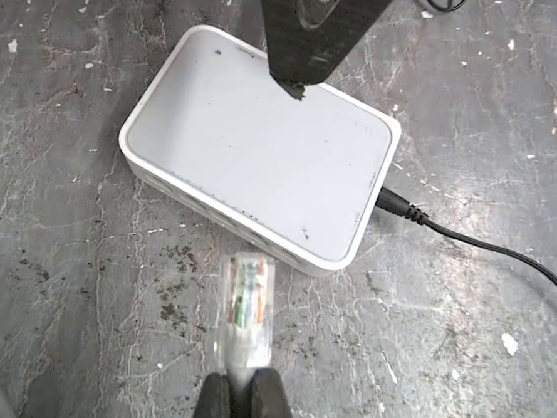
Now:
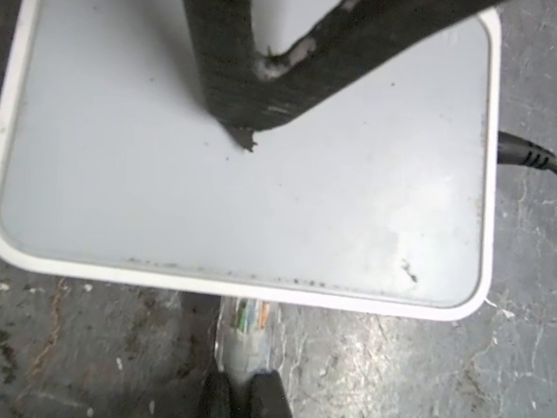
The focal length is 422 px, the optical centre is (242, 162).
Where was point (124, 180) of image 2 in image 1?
[236, 150]
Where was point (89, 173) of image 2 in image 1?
[220, 150]
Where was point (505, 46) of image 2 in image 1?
[424, 57]
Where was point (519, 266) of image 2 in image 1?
[463, 173]
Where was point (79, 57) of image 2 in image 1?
[206, 103]
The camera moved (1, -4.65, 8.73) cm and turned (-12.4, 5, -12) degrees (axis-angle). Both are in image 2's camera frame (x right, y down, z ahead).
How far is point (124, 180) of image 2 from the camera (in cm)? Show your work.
In image 1: (236, 150)
Lens distortion: small
Without the rotation = (236, 150) rotated by (12.4, -5, 12) degrees = (211, 52)
Shift in y = 52 - 180 = -128 px
Pixels from centre = 52 - 162 = -110 px
Depth = (focal length × move down - pixels from centre × move ahead) / shift = (422 × (-4.65) - (-110) × 8.73) / (-128) = (-1962.3 - (-960.3)) / (-128) = -1002 / (-128) = 7.8 cm
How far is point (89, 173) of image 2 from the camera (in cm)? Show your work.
In image 1: (220, 150)
Lens distortion: small
Without the rotation = (220, 150) rotated by (12.4, -5, 12) degrees = (195, 48)
Shift in y = 48 - 173 = -125 px
Pixels from centre = 48 - 162 = -114 px
Depth = (focal length × move down - pixels from centre × move ahead) / shift = (422 × (-4.65) - (-114) × 8.73) / (-125) = (-1962.3 - (-995.22)) / (-125) = -967.08 / (-125) = 7.7 cm
